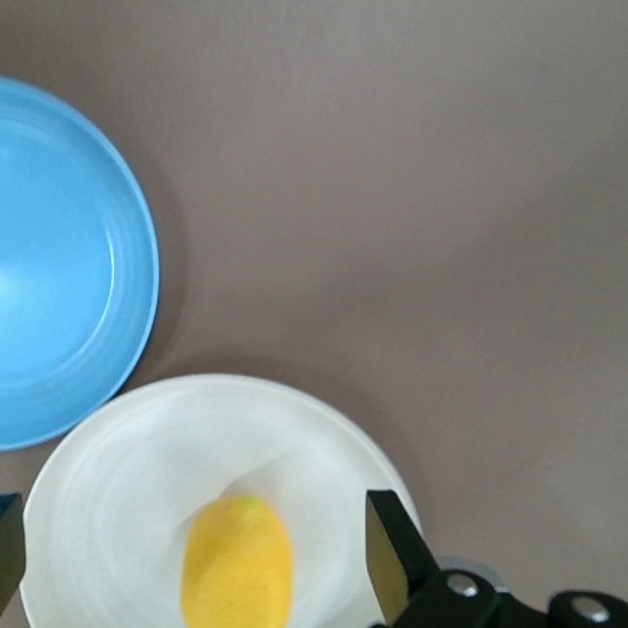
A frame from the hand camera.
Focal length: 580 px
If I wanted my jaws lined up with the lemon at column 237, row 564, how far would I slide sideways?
0.014 metres right
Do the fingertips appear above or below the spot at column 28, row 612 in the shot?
above
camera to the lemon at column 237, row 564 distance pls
0.279 metres
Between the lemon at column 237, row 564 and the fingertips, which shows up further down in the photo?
the lemon at column 237, row 564
